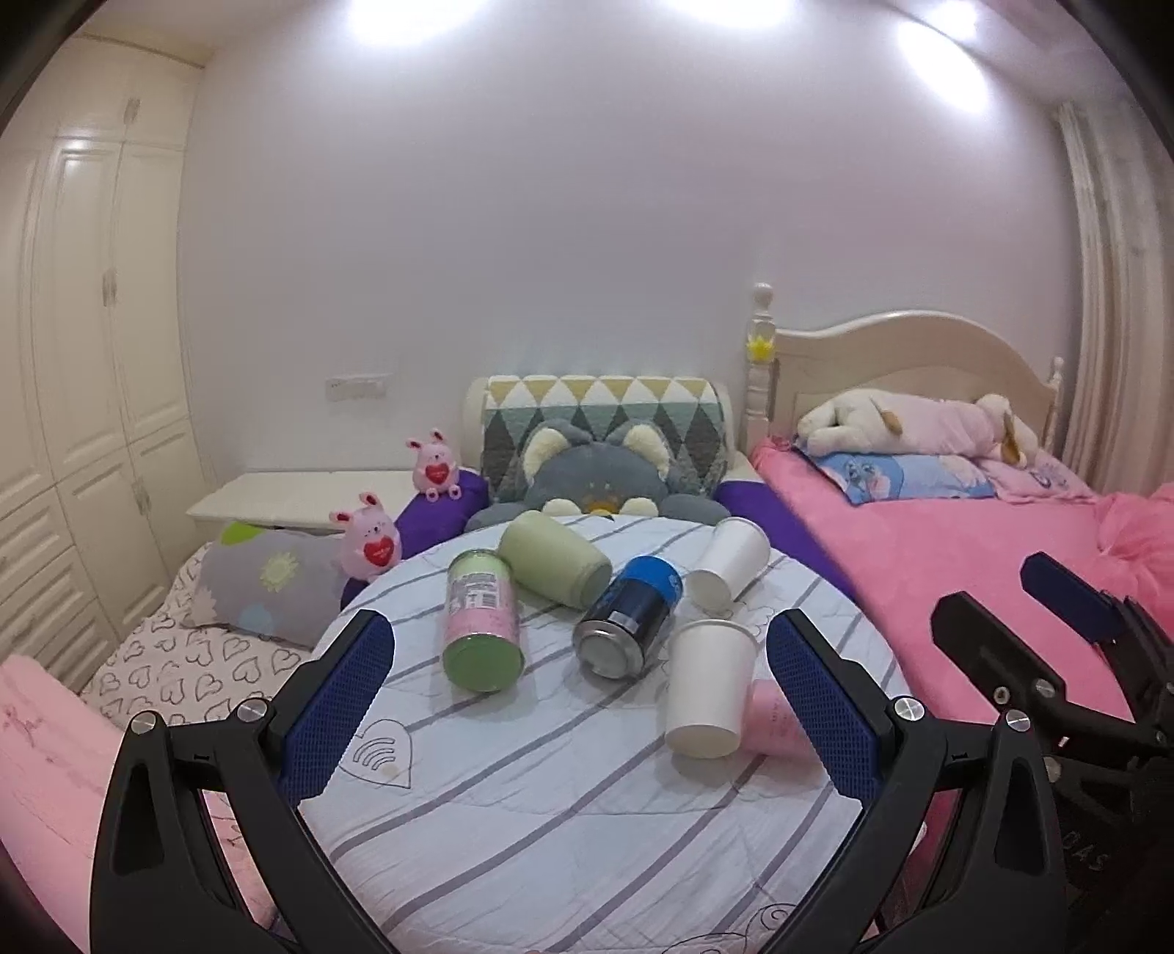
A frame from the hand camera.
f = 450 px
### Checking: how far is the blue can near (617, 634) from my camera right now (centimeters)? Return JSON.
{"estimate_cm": 34.1}

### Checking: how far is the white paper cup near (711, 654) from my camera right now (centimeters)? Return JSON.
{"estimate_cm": 30.0}

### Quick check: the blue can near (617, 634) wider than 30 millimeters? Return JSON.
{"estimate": true}

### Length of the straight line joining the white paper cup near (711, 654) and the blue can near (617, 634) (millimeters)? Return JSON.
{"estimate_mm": 77}

